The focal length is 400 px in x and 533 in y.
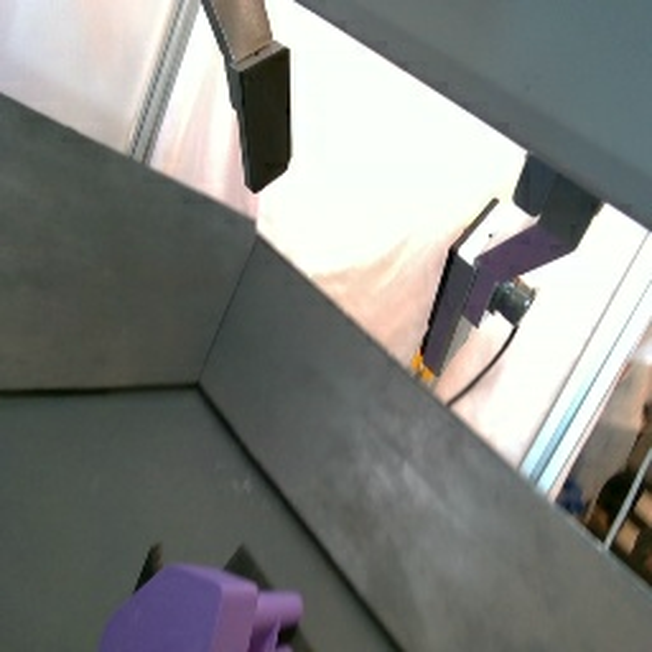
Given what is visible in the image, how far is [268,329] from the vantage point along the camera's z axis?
0.563 meters

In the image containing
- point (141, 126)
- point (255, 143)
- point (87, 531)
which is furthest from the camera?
point (141, 126)

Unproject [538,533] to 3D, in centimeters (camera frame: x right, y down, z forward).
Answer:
(23.5, 16.4, 42.2)

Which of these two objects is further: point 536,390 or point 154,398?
point 536,390

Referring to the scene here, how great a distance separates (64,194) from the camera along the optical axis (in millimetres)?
400

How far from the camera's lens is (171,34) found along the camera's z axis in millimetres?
895

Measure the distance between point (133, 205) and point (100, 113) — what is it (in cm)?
57.4

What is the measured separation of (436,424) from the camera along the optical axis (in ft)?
1.598

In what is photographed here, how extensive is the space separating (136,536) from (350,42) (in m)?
0.684

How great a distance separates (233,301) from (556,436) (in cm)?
45.1

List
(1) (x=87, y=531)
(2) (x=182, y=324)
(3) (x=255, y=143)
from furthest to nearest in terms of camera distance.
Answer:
(2) (x=182, y=324) → (1) (x=87, y=531) → (3) (x=255, y=143)

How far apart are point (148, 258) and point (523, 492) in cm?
47.9

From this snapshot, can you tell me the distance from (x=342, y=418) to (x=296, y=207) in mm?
359

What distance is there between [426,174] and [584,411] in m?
0.328

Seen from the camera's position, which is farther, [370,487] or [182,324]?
[182,324]

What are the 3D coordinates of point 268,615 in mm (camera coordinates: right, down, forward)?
(-28, 121, 222)

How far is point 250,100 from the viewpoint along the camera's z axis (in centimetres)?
13.2

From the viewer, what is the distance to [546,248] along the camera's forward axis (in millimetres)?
90

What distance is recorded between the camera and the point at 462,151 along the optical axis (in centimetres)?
59.0

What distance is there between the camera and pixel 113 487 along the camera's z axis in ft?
1.108

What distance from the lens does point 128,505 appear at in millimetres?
333

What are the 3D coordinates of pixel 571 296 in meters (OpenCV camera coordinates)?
(0.330, -0.031, 0.515)

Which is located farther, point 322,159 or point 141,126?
point 141,126
